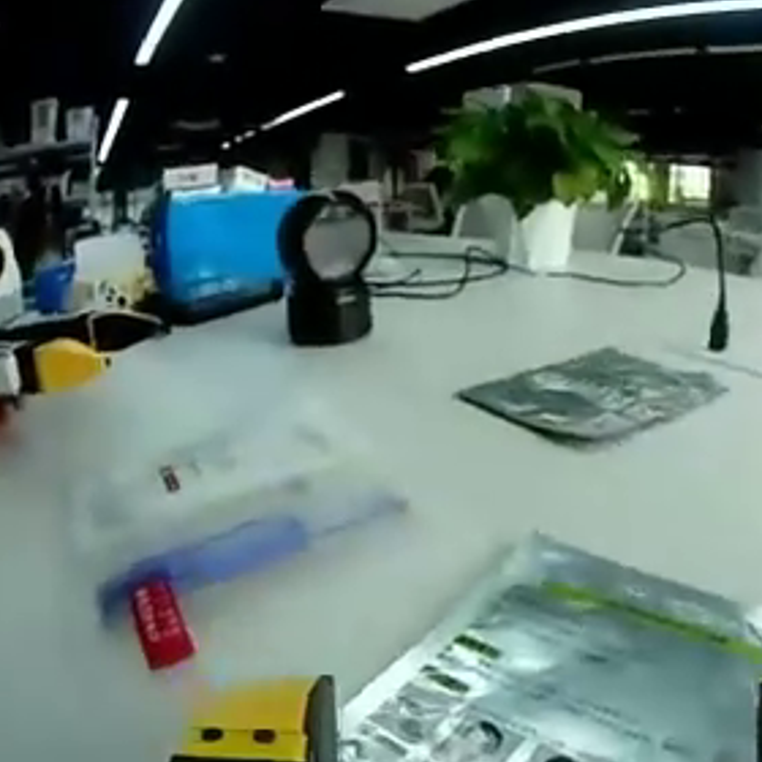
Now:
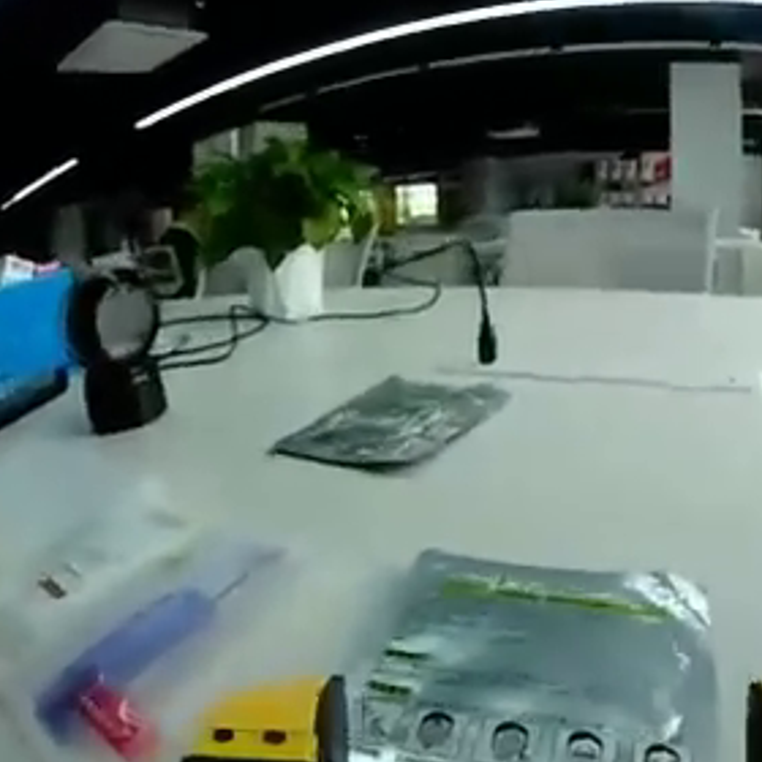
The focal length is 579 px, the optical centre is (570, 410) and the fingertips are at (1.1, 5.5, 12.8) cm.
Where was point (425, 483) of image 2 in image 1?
[603, 463]
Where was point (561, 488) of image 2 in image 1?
[745, 501]
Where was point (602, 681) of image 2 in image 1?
[689, 732]
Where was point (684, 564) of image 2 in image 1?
out of view
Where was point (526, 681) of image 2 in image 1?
[601, 712]
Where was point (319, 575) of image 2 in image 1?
[435, 536]
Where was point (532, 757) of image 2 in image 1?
out of view
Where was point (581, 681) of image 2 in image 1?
[664, 727]
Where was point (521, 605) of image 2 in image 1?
[627, 620]
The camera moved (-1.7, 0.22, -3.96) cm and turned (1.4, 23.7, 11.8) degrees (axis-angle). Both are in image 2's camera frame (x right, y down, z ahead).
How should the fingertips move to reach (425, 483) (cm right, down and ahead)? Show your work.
Same point in image 1: (603, 463)
Lens distortion: small
Corrected for the turn = (603, 463) rotated by (-1.4, -23.7, -11.8) degrees = (369, 499)
Shift in x = 369 - 425 = -56 px
Pixels from centre = 369 - 570 = -201 px
Depth = (focal length * move right - pixels from centre * move ahead) / shift = (579 * (-1.7) - (-201) * (-3.96)) / (-56) = (-984.3 - 795.96) / (-56) = -1780.26 / (-56) = 31.8 cm
Right of the camera: about -8.2 cm
Down from the camera: about 4.1 cm
Offset = (right, down, depth) - fingertips = (-8.2, 4.1, 31.8) - (1.1, 5.5, 12.8) = (-9.3, -1.4, 19.0) cm
Would the fingertips close on that exact spot? no
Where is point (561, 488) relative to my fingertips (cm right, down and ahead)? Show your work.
Same point in image 1: (745, 501)
Lens distortion: too large to triangulate
Depth by eye: about 30.8 cm
Right of the camera = (x - centre x) * depth / focal length = (561 - 570) * 30.8 / 579 = -0.5 cm
Down from the camera = (y - centre y) * depth / focal length = (488 - 410) * 30.8 / 579 = 4.1 cm
Offset = (right, down, depth) - fingertips = (-0.5, 4.1, 30.8) - (1.1, 5.5, 12.8) = (-1.6, -1.4, 18.0) cm
Would the fingertips close on that exact spot? no
